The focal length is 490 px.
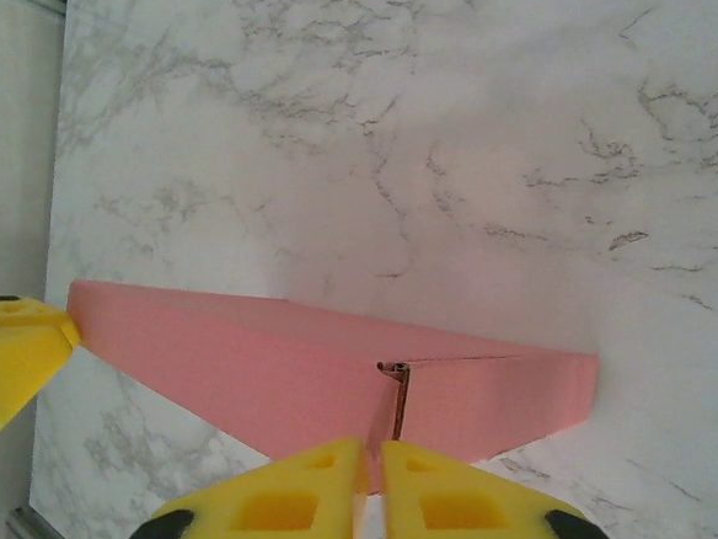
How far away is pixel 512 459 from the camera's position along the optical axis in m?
0.217

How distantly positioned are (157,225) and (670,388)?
416 millimetres

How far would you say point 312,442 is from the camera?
0.114 m

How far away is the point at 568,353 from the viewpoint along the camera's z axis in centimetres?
18.9

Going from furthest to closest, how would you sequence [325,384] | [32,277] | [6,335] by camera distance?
[32,277] → [6,335] → [325,384]

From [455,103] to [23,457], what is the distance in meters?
0.754

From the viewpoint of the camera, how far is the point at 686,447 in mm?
174

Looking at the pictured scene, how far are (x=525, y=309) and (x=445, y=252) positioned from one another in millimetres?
51

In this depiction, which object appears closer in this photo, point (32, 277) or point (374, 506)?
point (374, 506)

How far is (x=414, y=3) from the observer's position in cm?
27.3

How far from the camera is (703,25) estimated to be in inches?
7.14

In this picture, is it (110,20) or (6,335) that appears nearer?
(6,335)

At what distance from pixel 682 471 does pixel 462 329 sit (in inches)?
4.09

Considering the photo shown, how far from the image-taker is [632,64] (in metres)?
0.197

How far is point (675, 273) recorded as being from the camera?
0.593 feet

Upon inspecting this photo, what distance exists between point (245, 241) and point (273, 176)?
0.176ft

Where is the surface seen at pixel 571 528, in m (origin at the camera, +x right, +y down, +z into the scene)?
(0.027, 0.032, 0.059)

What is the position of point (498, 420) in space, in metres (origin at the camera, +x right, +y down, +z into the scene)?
(0.039, 0.042, 0.134)

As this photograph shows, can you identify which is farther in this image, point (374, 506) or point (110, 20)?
point (110, 20)

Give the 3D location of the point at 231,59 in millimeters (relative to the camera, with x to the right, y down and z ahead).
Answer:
(-102, -168, 390)

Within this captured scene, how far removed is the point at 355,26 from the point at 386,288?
166 mm

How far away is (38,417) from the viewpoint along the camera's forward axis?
62.1cm

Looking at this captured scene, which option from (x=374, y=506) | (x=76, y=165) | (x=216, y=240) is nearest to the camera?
(x=374, y=506)
